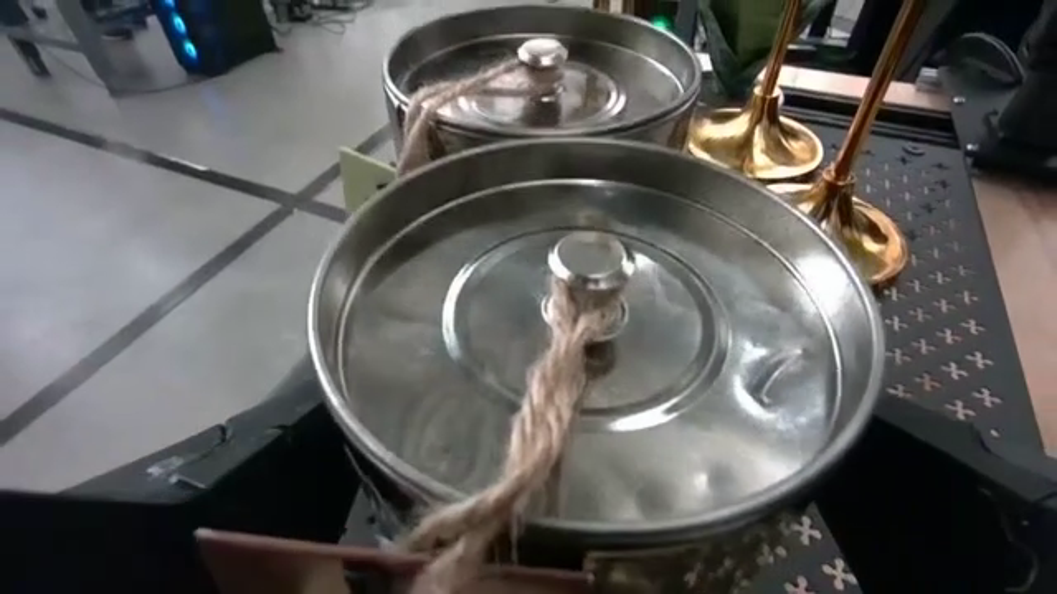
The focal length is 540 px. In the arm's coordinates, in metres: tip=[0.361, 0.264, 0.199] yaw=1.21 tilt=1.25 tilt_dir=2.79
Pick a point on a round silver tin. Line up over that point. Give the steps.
Round silver tin: pixel (587, 355)
Where the gripper would land: (581, 394)
Gap right in the picture ≈ 0.000 m
Gap up in the picture ≈ -0.011 m (measured in the arm's xy plane; from this camera angle, the point appears above the landing spot)
Picture right, in the arm's axes = (cos(yaw), sin(yaw)) = (cos(1.21), sin(1.21)) = (0.353, 0.936)
Picture up, in the arm's axes = (-sin(yaw), cos(yaw)) = (-0.936, 0.353)
Move = gap right × picture right + gap up × picture up = 0.000 × (0.353, 0.936) + (-0.011) × (-0.936, 0.353) = (0.010, -0.004) m
New position = tip + move = (0.361, 0.264) + (0.010, -0.004) = (0.371, 0.260) m
Length of the move = √(0.010² + (-0.004)²) = 0.011 m
Lined up before the move (within 0.02 m)? 0.011 < 0.02, so yes
